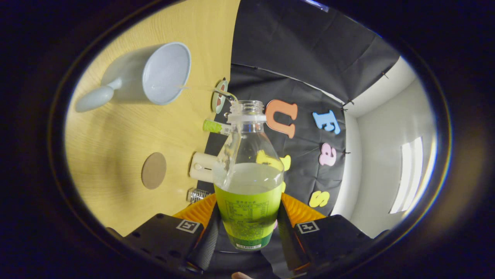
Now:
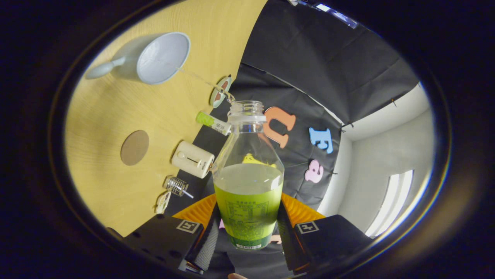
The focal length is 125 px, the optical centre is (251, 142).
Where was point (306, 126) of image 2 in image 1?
[309, 112]
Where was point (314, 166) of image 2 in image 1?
[326, 150]
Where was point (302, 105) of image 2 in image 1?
[300, 93]
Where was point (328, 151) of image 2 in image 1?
[335, 132]
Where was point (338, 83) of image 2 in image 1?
[329, 65]
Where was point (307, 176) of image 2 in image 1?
[322, 160]
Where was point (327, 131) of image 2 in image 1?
[330, 112]
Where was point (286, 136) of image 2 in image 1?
[292, 126]
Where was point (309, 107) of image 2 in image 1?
[307, 93]
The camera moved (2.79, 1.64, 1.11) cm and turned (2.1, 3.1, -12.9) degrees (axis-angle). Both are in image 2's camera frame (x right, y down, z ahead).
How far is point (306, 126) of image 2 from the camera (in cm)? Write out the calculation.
Match in image 1: (309, 112)
Lens distortion: too large to triangulate
Estimated depth ≈ 105.8 cm
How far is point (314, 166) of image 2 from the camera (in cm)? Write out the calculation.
Match in image 1: (326, 150)
Lens distortion: too large to triangulate
Estimated depth ≈ 104.7 cm
